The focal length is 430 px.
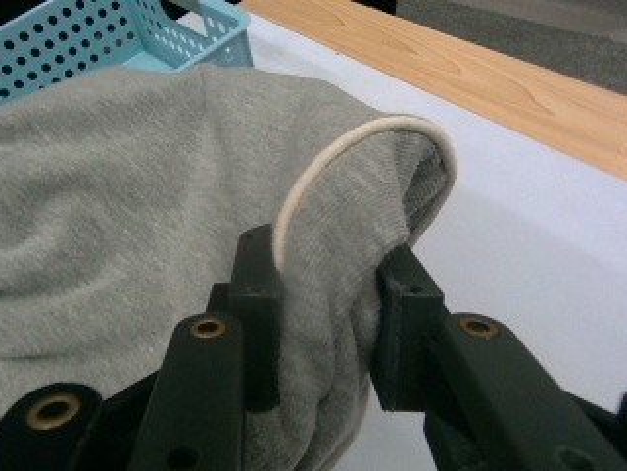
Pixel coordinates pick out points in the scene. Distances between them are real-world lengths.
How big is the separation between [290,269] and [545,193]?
9.71 inches

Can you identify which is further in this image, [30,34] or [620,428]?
[30,34]

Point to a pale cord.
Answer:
[326,157]

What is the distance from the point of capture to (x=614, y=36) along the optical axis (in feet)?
4.414

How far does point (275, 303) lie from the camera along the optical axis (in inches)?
2.97

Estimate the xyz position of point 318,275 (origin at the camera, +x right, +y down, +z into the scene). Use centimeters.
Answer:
(0.1, 0.8, 8.4)

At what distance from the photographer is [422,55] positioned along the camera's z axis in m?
0.408

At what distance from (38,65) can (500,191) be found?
0.409 meters

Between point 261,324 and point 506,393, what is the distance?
39 mm

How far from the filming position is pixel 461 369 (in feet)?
0.212

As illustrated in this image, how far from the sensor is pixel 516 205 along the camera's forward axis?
0.277 meters

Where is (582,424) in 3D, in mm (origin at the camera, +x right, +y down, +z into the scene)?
(32, 23, 53)

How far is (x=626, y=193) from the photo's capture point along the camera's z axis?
0.271 m

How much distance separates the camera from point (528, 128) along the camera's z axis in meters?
0.336

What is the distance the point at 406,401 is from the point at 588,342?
191 millimetres

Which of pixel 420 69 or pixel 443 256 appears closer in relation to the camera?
pixel 443 256

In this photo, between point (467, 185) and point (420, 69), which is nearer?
point (467, 185)

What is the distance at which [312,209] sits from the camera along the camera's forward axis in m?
0.087
